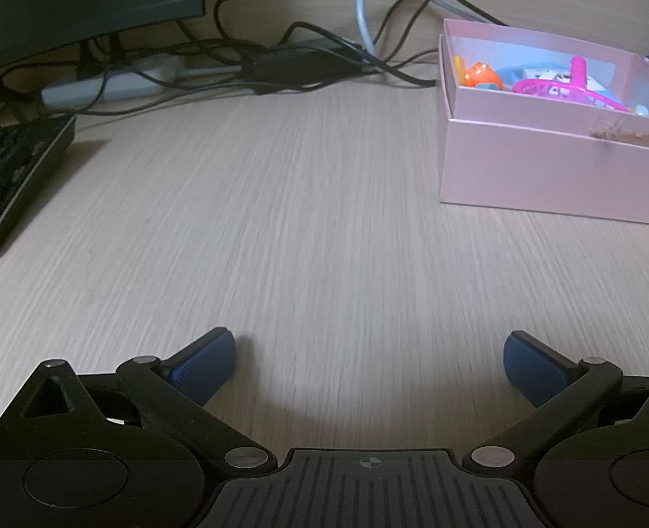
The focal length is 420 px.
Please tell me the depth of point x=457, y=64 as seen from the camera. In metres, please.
Somewhere near 0.297 metres.

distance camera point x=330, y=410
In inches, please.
It's roughly 5.5 inches from the lens.

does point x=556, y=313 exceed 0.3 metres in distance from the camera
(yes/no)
No

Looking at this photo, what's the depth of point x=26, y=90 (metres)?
About 0.430 metres from the camera.

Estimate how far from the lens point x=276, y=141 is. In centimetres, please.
About 28.5 centimetres.

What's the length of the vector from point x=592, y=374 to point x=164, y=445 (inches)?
approx 3.6 inches

